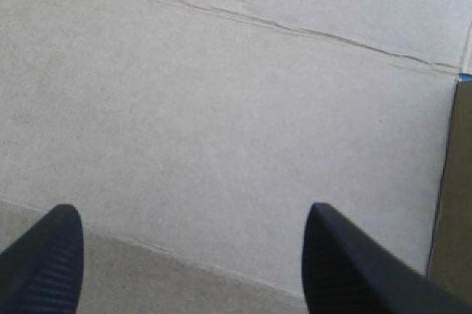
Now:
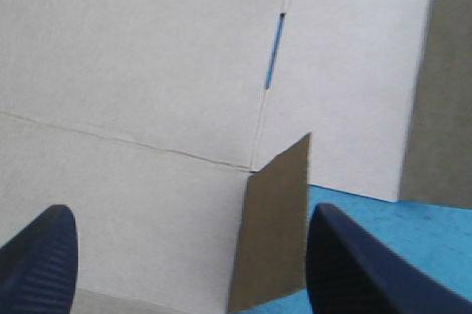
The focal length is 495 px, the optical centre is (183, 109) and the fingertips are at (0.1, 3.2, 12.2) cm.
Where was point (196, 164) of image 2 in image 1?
[358, 56]
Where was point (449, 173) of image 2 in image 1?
out of view
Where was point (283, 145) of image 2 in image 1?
out of view
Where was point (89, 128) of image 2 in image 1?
out of view
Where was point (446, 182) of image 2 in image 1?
out of view
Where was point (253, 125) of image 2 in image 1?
out of view
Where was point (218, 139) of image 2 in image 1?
[401, 15]
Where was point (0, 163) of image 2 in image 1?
[30, 40]
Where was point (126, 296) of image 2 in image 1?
[238, 274]
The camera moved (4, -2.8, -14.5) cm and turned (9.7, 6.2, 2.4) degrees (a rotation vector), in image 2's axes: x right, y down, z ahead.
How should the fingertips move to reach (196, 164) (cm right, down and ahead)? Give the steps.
Match in image 1: (358, 56)
Lens distortion: small
Without the rotation = (358, 56) rotated by (-9.7, -6.2, -2.4) degrees = (298, 135)
Shift in x = 298 − 196 = 102 px
Pixels from centre = 298 − 183 = 115 px
Depth = (focal length × move right − pixels from centre × move ahead) ÷ shift = (495 × 4 − 115 × (-14.5)) ÷ 102 = (1980 − (-1667.5)) ÷ 102 = 3647.5 ÷ 102 = 35.8 cm
Right of the camera = (x − centre x) × depth ÷ focal length = (196 − 183) × 35.8 ÷ 495 = 0.9 cm
Down from the camera = (y − centre y) × depth ÷ focal length = (164 − 109) × 35.8 ÷ 495 = 4.0 cm
From the fingertips = (right, down, depth) − fingertips = (0.9, 4.0, 35.8) − (0.1, 3.2, 12.2) = (0.8, 0.8, 23.6) cm
Between the fingers? no
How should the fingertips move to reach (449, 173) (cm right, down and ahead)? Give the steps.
Match in image 1: out of view, so can't triangulate
Depth ≈ 32.7 cm
Right of the camera ≈ 17.3 cm
Down from the camera ≈ 4.2 cm
From the fingertips = (right, down, depth) − fingertips = (17.3, 4.2, 32.7) − (0.1, 3.2, 12.2) = (17.2, 1.0, 20.5) cm
Between the fingers? no
